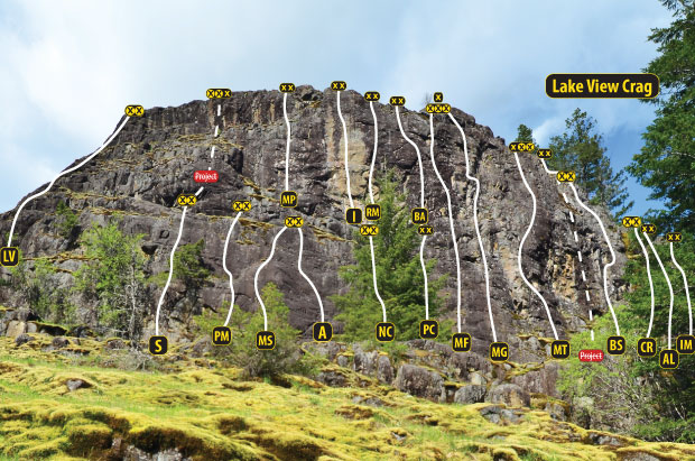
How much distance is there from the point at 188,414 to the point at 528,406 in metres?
18.2

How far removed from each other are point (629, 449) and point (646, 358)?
1020cm

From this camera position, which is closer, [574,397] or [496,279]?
[574,397]

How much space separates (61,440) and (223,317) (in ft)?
57.5

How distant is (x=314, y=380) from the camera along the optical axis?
2573cm

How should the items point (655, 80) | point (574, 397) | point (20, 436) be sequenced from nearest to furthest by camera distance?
point (20, 436) → point (655, 80) → point (574, 397)

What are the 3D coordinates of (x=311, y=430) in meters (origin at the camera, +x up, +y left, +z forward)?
(-5.38, 0.98, 14.02)

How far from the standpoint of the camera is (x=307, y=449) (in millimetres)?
11977

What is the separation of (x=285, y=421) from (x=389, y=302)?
78.6ft

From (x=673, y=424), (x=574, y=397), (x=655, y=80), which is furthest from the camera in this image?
(x=574, y=397)

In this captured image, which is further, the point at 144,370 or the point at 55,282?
the point at 55,282

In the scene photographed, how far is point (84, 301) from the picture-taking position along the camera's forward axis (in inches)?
1902

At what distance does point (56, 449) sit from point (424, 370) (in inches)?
780

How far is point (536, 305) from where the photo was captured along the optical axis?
226ft

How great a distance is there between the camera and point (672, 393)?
81.5 feet

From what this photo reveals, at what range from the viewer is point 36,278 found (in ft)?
164

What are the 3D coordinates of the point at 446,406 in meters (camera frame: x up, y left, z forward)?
(-7.66, -4.32, 22.62)

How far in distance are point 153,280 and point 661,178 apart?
4315 centimetres

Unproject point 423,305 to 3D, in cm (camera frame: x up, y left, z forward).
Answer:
(-560, -564, 3878)

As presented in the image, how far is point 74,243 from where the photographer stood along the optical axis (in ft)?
197

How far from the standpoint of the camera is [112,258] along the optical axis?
48250 millimetres

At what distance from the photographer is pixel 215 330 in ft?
84.1

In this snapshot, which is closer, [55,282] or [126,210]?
[55,282]
